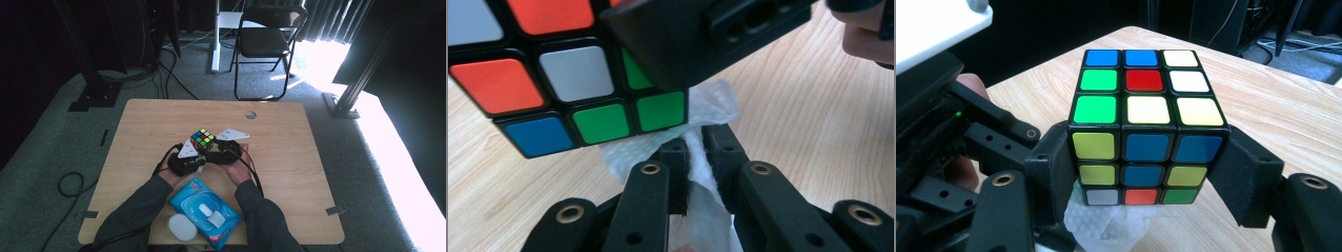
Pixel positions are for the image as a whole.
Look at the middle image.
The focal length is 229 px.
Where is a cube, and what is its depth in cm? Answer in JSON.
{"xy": [569, 79], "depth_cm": 4.8}
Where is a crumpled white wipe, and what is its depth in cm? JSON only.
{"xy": [711, 105], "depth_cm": 11.5}
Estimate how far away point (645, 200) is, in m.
0.07
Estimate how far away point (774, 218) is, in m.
0.06
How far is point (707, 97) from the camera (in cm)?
11.6
